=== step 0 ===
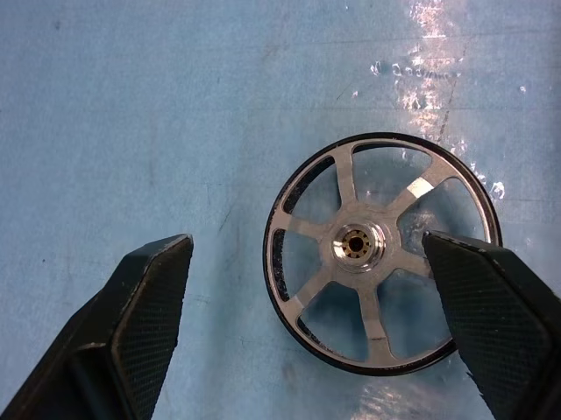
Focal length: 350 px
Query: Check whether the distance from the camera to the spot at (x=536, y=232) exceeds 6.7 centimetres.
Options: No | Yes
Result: Yes
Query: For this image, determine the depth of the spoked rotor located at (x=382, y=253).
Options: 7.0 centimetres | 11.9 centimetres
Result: 11.9 centimetres
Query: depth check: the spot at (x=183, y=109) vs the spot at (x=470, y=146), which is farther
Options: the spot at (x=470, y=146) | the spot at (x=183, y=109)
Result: the spot at (x=183, y=109)
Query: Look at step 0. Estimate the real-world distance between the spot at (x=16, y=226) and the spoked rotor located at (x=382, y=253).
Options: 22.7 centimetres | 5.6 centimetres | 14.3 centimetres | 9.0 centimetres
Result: 22.7 centimetres
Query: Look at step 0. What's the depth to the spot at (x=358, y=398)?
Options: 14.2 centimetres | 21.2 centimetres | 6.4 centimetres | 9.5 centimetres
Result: 14.2 centimetres
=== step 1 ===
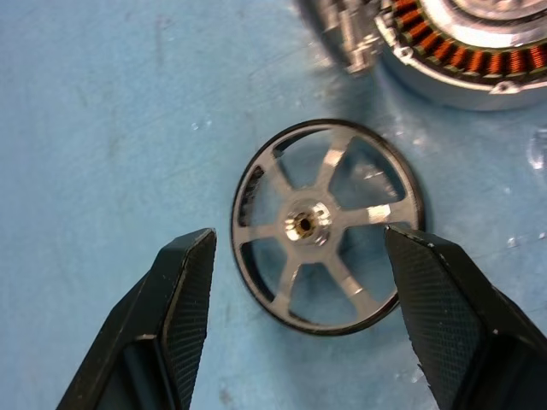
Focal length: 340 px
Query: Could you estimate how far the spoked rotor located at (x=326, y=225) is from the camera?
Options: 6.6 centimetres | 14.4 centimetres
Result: 14.4 centimetres
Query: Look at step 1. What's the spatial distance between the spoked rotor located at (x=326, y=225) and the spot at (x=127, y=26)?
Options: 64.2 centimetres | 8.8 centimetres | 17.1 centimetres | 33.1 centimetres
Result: 17.1 centimetres
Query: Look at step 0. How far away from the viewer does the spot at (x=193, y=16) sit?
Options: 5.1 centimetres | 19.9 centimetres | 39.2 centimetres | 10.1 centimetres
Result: 19.9 centimetres
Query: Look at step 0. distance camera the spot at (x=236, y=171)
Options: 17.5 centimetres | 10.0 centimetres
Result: 17.5 centimetres
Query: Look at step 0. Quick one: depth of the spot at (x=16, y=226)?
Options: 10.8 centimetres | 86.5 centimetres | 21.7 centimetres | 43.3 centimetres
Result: 21.7 centimetres
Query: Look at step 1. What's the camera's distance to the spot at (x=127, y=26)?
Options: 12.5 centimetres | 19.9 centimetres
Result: 19.9 centimetres
